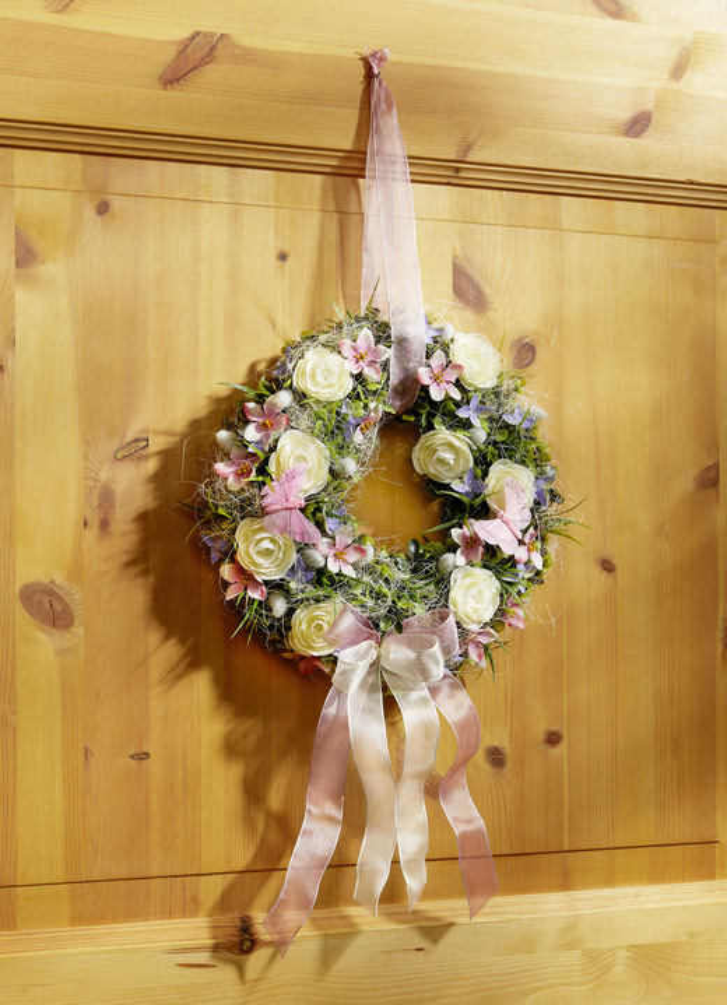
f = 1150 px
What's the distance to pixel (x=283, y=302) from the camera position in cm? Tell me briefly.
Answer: Roughly 91.4 centimetres from the viewpoint.
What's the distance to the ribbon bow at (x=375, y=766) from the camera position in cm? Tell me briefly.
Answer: Roughly 85.4 centimetres from the viewpoint.
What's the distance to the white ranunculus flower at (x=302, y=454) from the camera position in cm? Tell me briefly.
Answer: Roughly 83.6 centimetres from the viewpoint.
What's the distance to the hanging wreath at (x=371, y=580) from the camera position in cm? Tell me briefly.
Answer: Roughly 86.3 centimetres from the viewpoint.
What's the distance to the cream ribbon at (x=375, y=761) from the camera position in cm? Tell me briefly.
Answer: Roughly 85.4 centimetres from the viewpoint.
